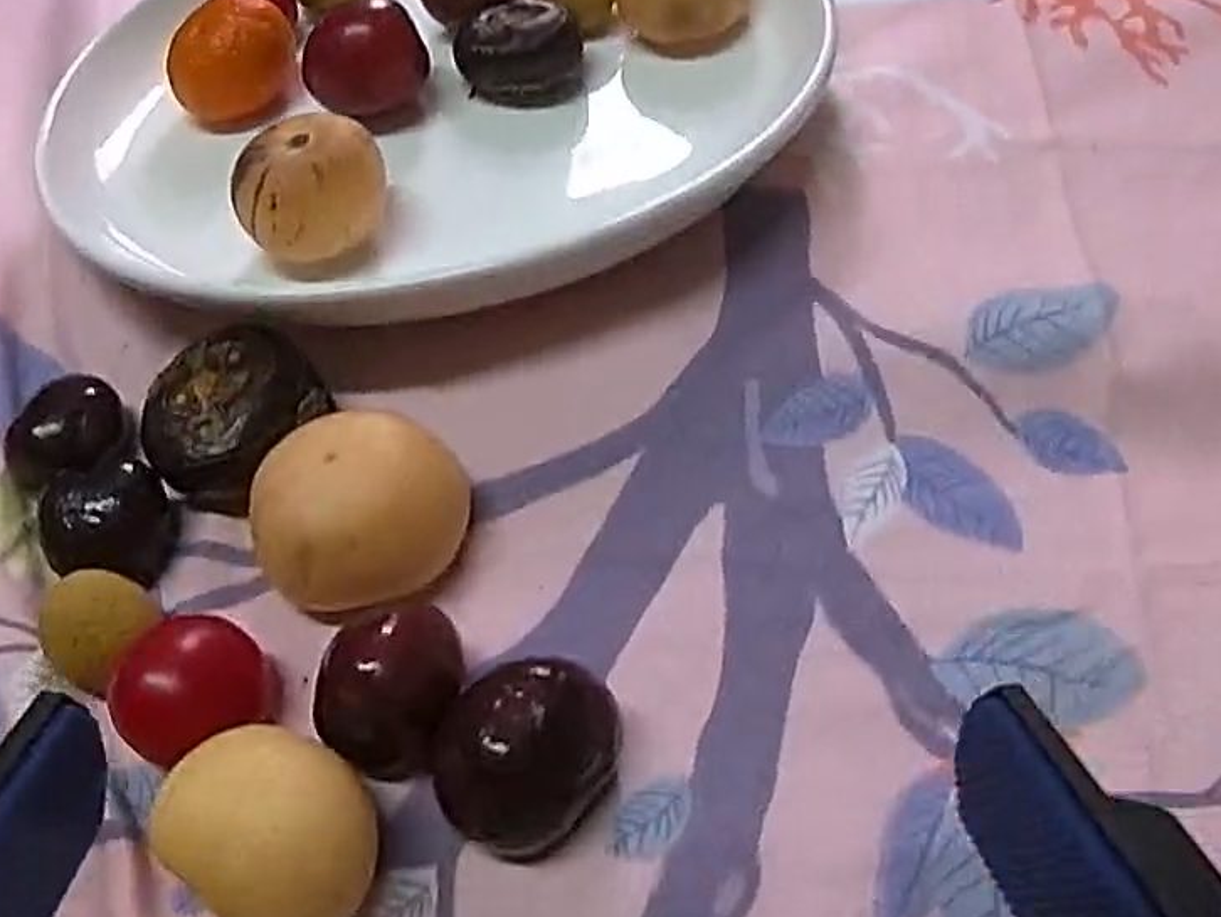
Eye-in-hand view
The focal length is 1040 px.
[request] If the striped yellow melon slid sideways at a constant speed, which way, left or right, would get it out of the photo later?
Options: left | right
[reply] right
[request] With image rows numbered from the top starting at zero, is the row number of the striped yellow melon smaller than that of the pale fruit at (266, 858)?
Options: yes | no
[reply] yes
